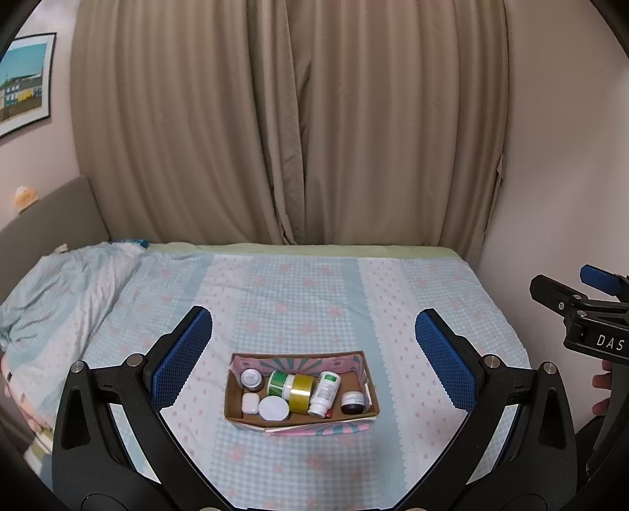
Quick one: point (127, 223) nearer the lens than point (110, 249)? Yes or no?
no
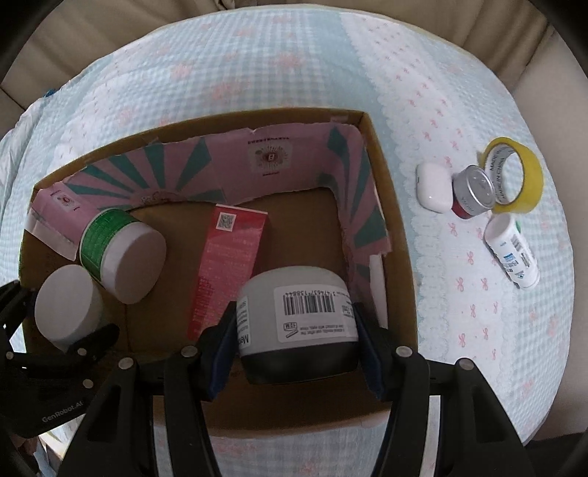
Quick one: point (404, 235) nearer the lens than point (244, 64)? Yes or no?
yes
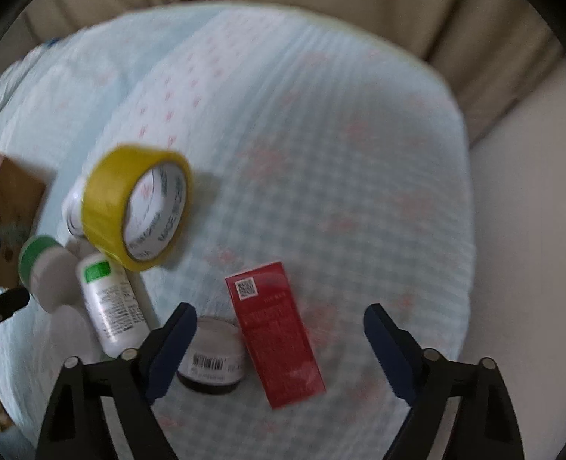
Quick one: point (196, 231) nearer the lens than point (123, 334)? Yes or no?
no
